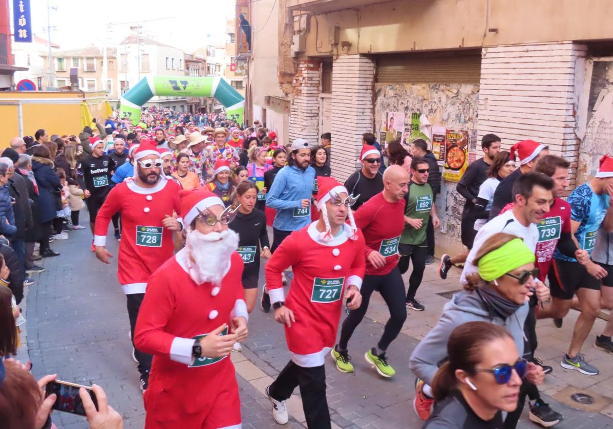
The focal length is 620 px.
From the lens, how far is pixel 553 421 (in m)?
4.85

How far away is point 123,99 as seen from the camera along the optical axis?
98.6ft

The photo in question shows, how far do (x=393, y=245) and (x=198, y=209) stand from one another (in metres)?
2.82

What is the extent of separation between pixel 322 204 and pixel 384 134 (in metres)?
7.78

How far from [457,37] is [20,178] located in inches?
271

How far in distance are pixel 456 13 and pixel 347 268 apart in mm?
6429

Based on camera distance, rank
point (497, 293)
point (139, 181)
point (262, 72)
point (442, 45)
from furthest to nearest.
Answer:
1. point (262, 72)
2. point (442, 45)
3. point (139, 181)
4. point (497, 293)

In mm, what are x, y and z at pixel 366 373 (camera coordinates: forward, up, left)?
(5945, -1532, -577)

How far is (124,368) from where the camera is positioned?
6051 millimetres

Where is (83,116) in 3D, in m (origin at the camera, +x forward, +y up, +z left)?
(25.31, 4.02, 9.16)

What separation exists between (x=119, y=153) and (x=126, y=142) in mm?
5983

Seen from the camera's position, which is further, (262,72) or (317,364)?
(262,72)

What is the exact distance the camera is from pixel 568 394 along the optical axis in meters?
5.45

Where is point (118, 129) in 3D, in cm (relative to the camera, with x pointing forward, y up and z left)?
(2470, 341, 753)

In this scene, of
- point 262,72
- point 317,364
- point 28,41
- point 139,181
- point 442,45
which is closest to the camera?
point 317,364

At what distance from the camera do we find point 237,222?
6.52 meters

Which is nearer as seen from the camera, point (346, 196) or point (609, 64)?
point (346, 196)

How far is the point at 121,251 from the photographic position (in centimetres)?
574

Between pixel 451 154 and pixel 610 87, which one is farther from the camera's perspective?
pixel 451 154

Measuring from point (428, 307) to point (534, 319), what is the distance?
10.7ft

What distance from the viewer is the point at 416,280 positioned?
308 inches

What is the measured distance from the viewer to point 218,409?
348cm

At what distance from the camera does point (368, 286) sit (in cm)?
576
